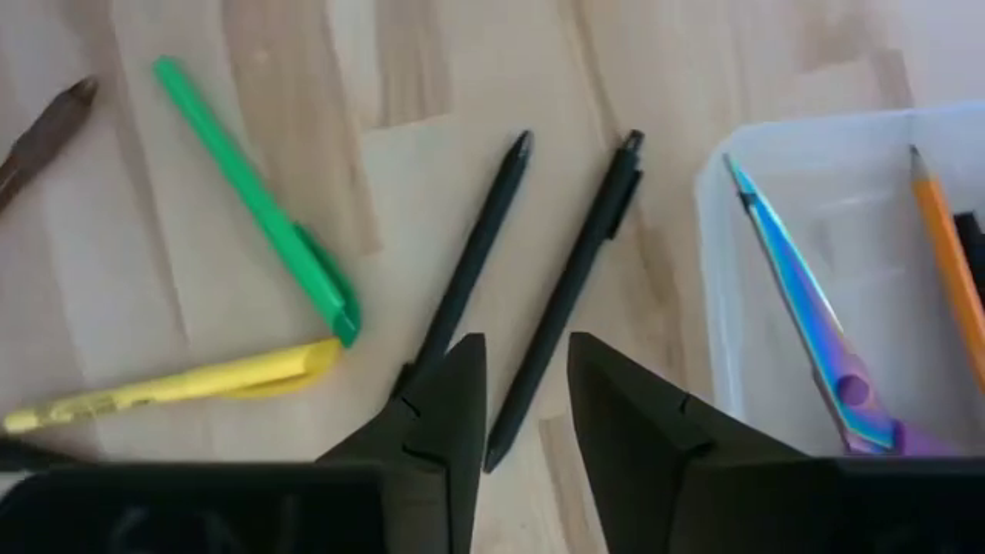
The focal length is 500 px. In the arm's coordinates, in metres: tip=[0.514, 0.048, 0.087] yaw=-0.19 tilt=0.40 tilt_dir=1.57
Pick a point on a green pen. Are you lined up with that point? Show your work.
Green pen: at (254, 200)
Spot straight below the gripper: (536, 332)
Gap right in the image ≈ -0.108 m
Gap up in the image ≈ 0.049 m
Image right, in the arm's axes = (cos(yaw), sin(yaw)) = (cos(-0.19), sin(-0.19)) = (0.982, -0.189)
Image up, in the arm's axes = (-sin(yaw), cos(yaw)) = (0.189, 0.982)
Move = gap right × image right + gap up × image up = -0.108 × (0.982, -0.189) + 0.049 × (0.189, 0.982) = (-0.097, 0.069) m
Goal = tip + move = (0.514, 0.048) + (-0.097, 0.069) = (0.417, 0.117) m
Length of the move = √((-0.097)² + 0.069²) = 0.119 m
Lined up (within 0.02 m)? 0.119 ≥ 0.02, so no
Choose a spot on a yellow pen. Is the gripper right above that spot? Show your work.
Yellow pen: at (170, 387)
Spot straight below the gripper: (536, 332)
Gap right in the image ≈ -0.142 m
Gap up in the image ≈ -0.022 m
Image right, in the arm's axes = (cos(yaw), sin(yaw)) = (cos(-0.19), sin(-0.19)) = (0.982, -0.189)
Image up, in the arm's axes = (-sin(yaw), cos(yaw)) = (0.189, 0.982)
Move = gap right × image right + gap up × image up = -0.142 × (0.982, -0.189) + (-0.022) × (0.189, 0.982) = (-0.144, 0.005) m
Goal = tip + move = (0.514, 0.048) + (-0.144, 0.005) = (0.370, 0.053) m
Length of the move = √((-0.144)² + 0.005²) = 0.144 m
Lined up (within 0.02 m)? 0.144 ≥ 0.02, so no
